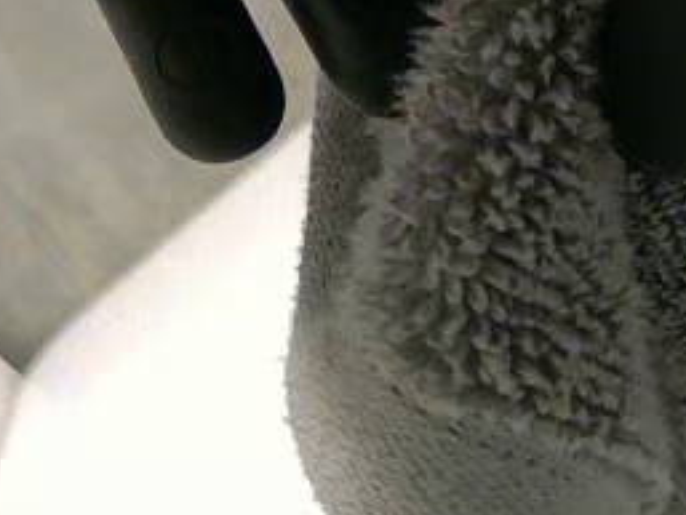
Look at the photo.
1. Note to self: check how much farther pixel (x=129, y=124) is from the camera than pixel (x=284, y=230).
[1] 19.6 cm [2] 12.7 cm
[2]
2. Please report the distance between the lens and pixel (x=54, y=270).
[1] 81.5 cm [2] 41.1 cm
[1]
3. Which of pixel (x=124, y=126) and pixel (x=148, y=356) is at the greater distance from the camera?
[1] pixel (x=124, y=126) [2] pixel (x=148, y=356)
[1]
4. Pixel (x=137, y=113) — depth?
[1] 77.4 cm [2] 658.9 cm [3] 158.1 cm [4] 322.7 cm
[1]
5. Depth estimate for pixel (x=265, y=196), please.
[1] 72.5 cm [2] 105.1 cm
[1]
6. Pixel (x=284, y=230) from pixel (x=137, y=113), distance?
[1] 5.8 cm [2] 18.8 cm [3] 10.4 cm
[2]
